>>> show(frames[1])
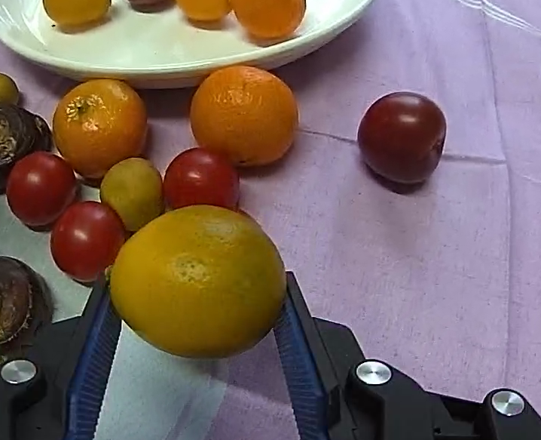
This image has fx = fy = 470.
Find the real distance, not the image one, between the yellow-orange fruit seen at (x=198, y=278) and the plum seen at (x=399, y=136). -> Close to 11.8 centimetres.
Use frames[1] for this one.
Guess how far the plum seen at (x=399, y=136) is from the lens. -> It's roughly 18.3 centimetres from the lens.
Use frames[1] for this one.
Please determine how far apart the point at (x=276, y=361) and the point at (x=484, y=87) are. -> Roughly 19.0 centimetres.
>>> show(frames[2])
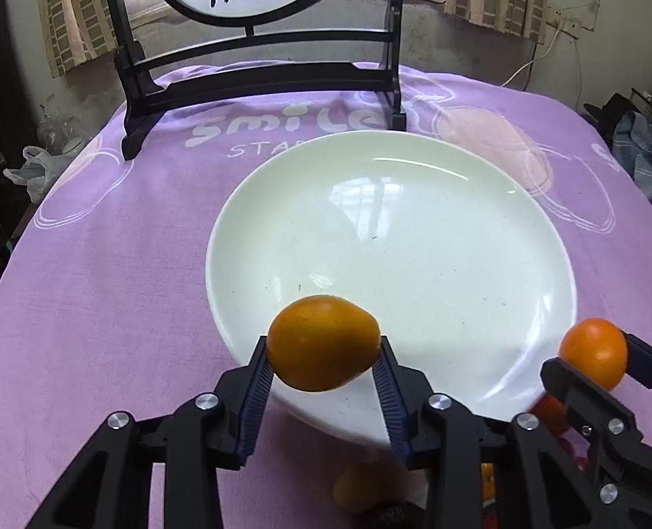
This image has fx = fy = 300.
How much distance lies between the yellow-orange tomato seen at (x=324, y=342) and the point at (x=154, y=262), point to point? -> 18.0 centimetres or so.
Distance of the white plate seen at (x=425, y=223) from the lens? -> The white plate seen at (x=425, y=223) sits about 22.8 centimetres away.
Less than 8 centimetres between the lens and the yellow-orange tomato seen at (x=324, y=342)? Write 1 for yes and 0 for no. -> 0
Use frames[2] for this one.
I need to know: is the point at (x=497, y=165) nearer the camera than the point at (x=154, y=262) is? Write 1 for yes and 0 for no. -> 0
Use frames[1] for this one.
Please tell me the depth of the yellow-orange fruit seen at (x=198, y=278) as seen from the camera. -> About 9.9 centimetres.
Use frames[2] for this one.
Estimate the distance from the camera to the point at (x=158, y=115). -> About 36.4 centimetres.
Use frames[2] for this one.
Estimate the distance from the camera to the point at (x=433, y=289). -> Maybe 19.4 centimetres.
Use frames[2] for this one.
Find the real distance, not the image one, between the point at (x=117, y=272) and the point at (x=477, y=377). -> The distance is about 27.4 centimetres.
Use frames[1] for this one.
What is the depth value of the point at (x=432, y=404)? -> Around 7.4 centimetres.
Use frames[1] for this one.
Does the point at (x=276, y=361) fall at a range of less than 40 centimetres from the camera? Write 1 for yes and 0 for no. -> 1
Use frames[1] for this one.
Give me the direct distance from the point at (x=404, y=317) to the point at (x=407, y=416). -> Straight line: 10.5 centimetres.
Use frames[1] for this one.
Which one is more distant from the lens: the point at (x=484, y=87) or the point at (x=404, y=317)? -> The point at (x=484, y=87), I'd say.
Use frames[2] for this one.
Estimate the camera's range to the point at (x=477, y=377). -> I'd say 15.6 centimetres.
